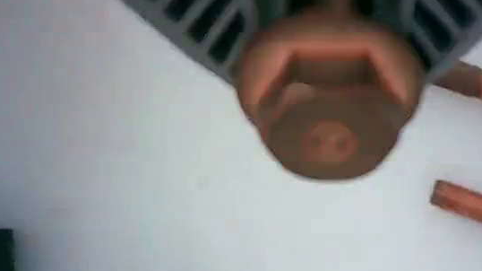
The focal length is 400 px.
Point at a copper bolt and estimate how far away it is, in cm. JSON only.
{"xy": [454, 198], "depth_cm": 25.6}
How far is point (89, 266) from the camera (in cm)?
28.7
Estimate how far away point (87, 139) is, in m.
0.289
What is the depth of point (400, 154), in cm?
27.8
